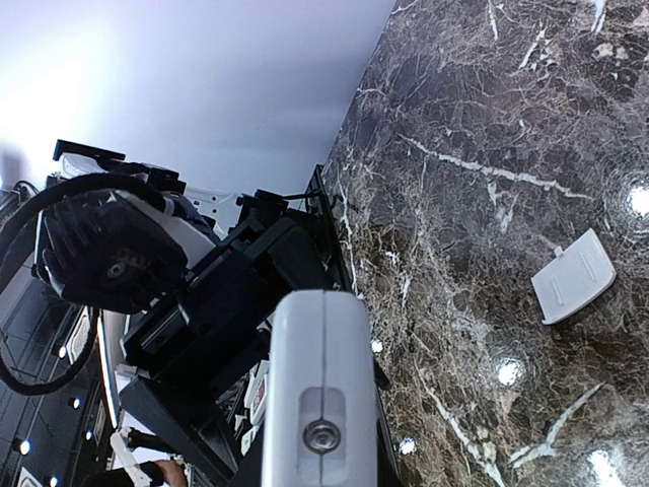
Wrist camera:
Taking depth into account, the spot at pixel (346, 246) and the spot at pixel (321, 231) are 10 centimetres apart.
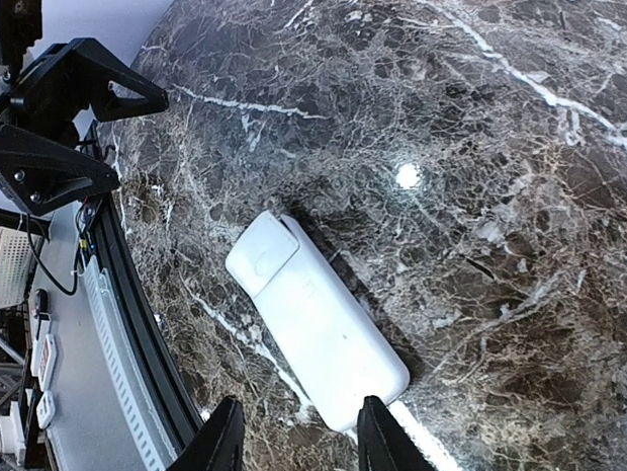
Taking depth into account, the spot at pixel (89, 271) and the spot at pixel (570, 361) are 54 centimetres apart.
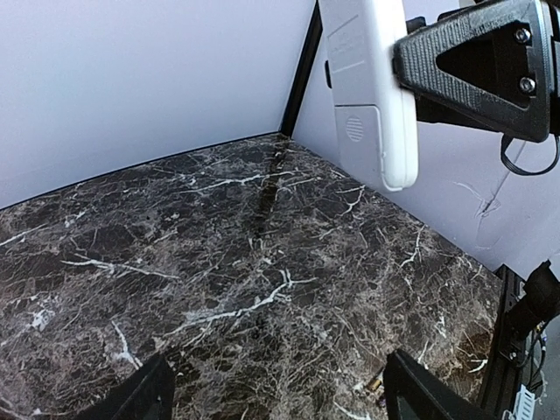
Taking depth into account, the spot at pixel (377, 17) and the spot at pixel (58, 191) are 55 centimetres apart.
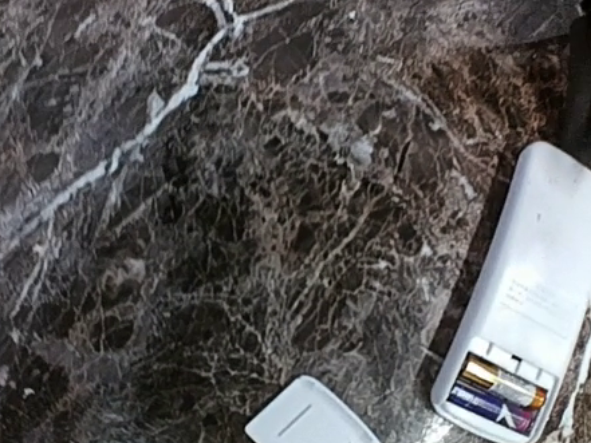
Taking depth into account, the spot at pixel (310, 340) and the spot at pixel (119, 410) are 8 centimetres apart.
